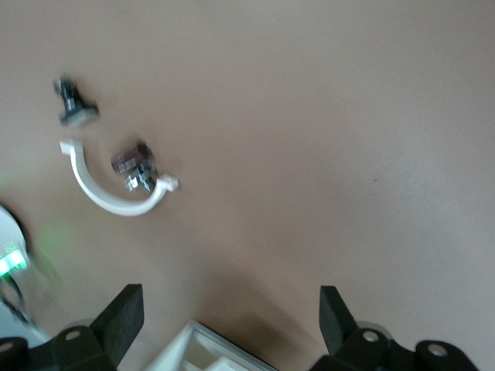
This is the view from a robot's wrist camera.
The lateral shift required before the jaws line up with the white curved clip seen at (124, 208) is twenty-one centimetres left.
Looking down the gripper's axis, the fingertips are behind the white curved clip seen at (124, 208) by thirty-five centimetres.
